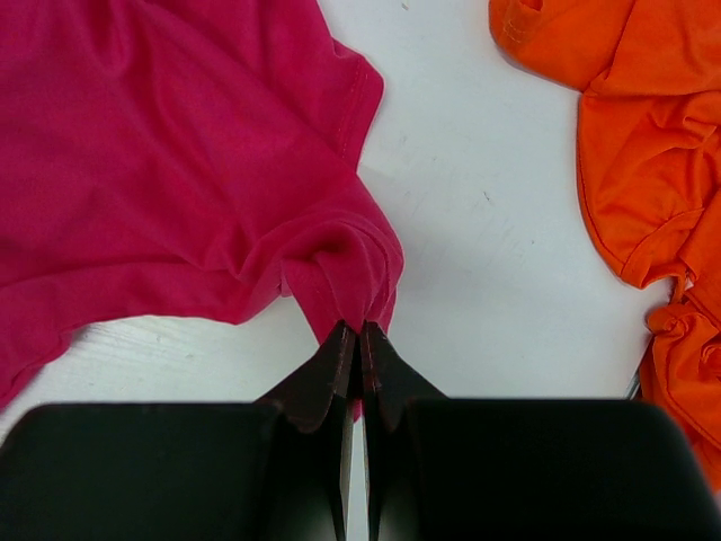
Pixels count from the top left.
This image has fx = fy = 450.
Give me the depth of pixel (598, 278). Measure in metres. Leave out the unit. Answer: 0.316
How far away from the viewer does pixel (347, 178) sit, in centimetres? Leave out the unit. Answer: 25.1
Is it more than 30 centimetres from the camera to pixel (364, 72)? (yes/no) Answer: No.
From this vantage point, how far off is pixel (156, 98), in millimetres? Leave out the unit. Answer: 222
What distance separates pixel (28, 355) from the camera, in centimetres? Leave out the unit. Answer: 23.1
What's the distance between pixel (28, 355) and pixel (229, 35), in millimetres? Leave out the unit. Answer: 196
